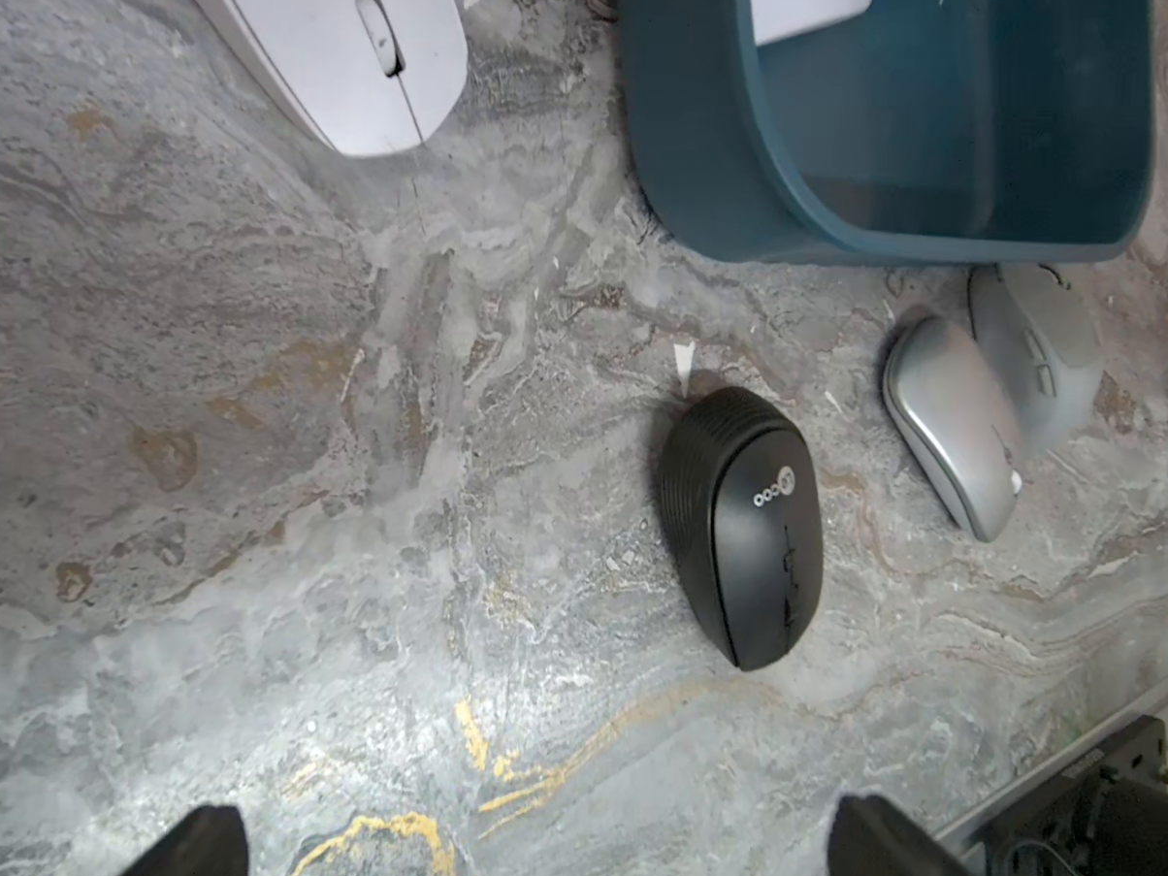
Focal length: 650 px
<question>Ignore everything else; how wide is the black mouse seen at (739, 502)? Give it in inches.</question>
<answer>2.1 inches</answer>
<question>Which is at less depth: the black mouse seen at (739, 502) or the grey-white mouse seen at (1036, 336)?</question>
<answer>The black mouse</answer>
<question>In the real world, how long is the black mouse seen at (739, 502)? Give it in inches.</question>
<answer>3.6 inches</answer>
